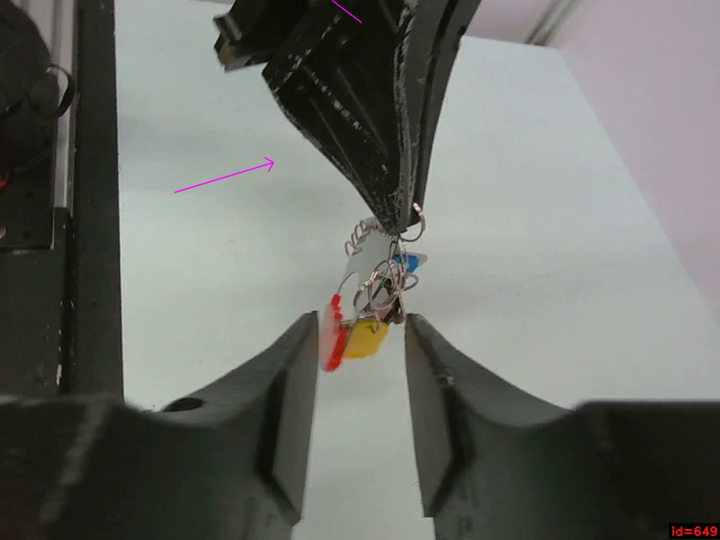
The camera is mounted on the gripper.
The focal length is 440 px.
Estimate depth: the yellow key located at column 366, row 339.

23.3 centimetres.

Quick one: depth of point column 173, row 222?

41.1 centimetres.

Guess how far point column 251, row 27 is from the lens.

16.5 centimetres.

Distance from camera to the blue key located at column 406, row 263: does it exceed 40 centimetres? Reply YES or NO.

NO.

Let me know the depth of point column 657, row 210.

64.6 centimetres.

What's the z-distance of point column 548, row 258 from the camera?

53.9 centimetres.

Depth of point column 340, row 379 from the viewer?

38.7 centimetres.

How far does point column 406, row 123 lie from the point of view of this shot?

17.7 centimetres.

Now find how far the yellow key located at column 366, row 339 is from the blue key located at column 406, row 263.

4.6 centimetres.

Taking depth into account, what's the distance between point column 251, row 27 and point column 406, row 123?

6.9 centimetres.

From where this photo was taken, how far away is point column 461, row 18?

17.2 centimetres.

